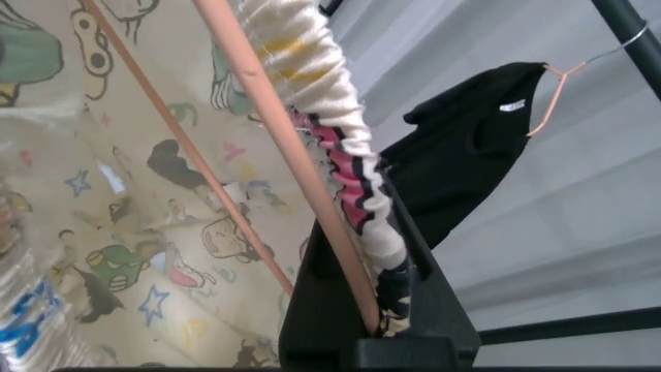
**Question:** Please estimate how far the surface at (x=595, y=140) lies from the surface at (x=457, y=152). Use centimeters. Reply in plain English.
**Answer:** approx 71.9 centimeters

**Question:** Who's farther from the camera here, the surface at (x=529, y=317) or the surface at (x=614, y=54)? Reply in plain English.
**Answer:** That would be the surface at (x=529, y=317).

**Question:** depth from camera for the surface at (x=528, y=38)
Use centimeters. Reply in plain English.
**Answer:** The surface at (x=528, y=38) sits about 99.9 centimeters away.

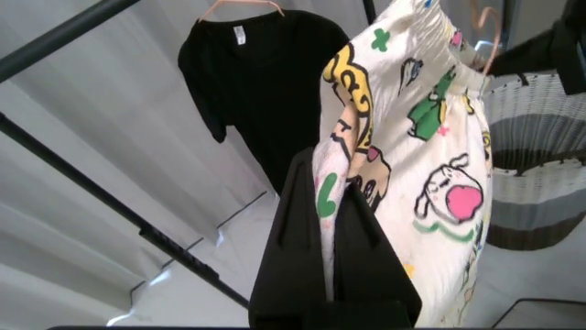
**Question:** Please estimate how far the surface at (x=259, y=237) lies from the surface at (x=545, y=225). Use centimeters. Reply in plain English.
**Answer:** approx 111.2 centimeters

**Question:** Who's farther from the camera here, the surface at (x=252, y=54) or the surface at (x=259, y=237)? Reply in plain English.
**Answer:** That would be the surface at (x=259, y=237).

**Question:** depth from camera for the surface at (x=545, y=225)
Use centimeters. Reply in plain English.
**Answer:** The surface at (x=545, y=225) sits about 86.3 centimeters away.

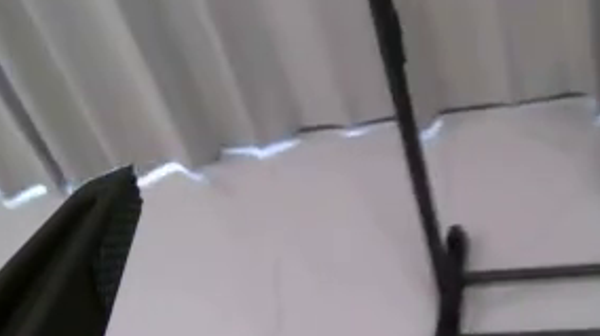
**Question:** Please estimate how far the surface at (x=343, y=161) lies from the surface at (x=484, y=214). Use centimeters. Reply in plain English.
**Answer:** approx 40.7 centimeters

**Question:** Who's farther from the camera here, the surface at (x=70, y=36) or the surface at (x=518, y=239)? Reply in plain English.
**Answer:** That would be the surface at (x=70, y=36).

**Question:** depth from camera for the surface at (x=465, y=49)
Use centimeters. Reply in plain English.
**Answer:** The surface at (x=465, y=49) sits about 156.9 centimeters away.

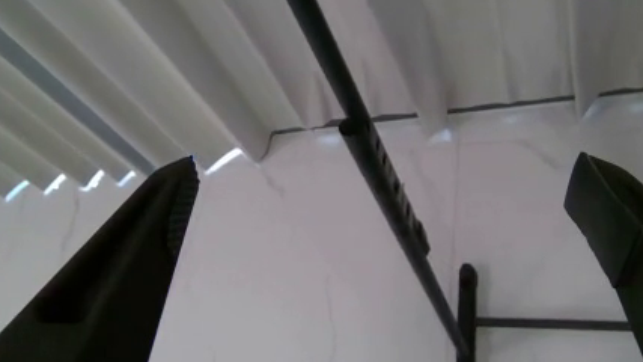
**Question:** Please estimate how far the surface at (x=271, y=236) lies from the surface at (x=44, y=267). Use centimeters. Reply in plain English.
**Answer:** approx 83.1 centimeters

**Question:** Who's farther from the camera here, the surface at (x=9, y=92) or the surface at (x=464, y=344)? Reply in plain English.
**Answer:** That would be the surface at (x=9, y=92).

**Question:** depth from camera for the surface at (x=271, y=236)
Use centimeters. Reply in plain English.
**Answer:** The surface at (x=271, y=236) sits about 138.1 centimeters away.

